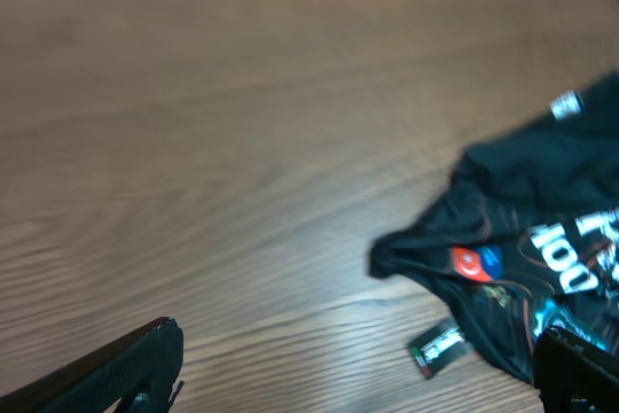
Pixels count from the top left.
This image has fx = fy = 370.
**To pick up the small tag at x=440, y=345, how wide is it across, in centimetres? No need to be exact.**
3 centimetres or so.

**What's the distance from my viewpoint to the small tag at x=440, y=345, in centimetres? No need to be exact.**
28 centimetres.

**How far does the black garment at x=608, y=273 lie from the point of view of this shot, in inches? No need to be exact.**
Maybe 12 inches.

